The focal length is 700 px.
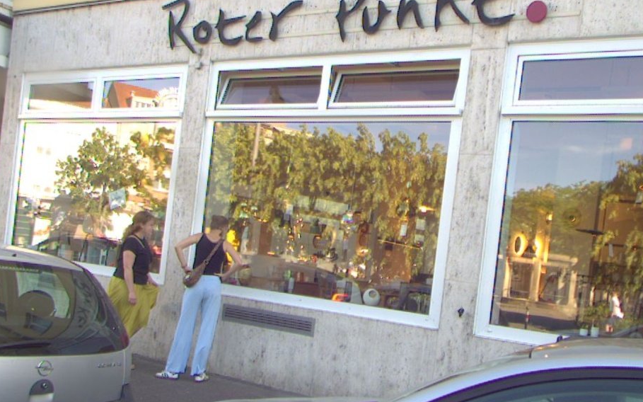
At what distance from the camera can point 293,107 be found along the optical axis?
7849 millimetres

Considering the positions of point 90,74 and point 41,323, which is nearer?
point 41,323

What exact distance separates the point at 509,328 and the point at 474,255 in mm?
719

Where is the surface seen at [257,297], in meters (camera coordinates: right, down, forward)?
(-0.71, 1.04, 7.74)

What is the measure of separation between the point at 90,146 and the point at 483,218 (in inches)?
290

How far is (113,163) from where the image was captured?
11881 millimetres

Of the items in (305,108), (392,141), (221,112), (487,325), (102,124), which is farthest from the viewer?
(392,141)

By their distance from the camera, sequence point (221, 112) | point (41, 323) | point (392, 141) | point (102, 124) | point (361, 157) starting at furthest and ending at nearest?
point (361, 157) → point (392, 141) → point (102, 124) → point (221, 112) → point (41, 323)

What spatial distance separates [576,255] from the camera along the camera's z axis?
11092mm

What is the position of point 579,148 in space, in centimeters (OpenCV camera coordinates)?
(420, -82, 1134)

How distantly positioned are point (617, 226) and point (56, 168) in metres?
14.4

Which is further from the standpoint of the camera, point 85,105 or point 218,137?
point 85,105

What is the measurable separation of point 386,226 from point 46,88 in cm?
577

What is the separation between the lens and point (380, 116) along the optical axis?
280 inches

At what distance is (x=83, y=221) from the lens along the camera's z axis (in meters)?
10.1

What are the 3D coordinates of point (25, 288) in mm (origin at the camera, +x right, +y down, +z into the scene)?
(-1617, 466, 3876)

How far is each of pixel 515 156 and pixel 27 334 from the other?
4.66 metres

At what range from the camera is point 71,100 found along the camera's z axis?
1125 centimetres

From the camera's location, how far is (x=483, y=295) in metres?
6.32

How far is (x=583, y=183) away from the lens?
11.2 meters

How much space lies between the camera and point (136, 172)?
51.3 ft

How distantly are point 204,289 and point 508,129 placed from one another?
11.3ft

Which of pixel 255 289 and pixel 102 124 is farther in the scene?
pixel 102 124
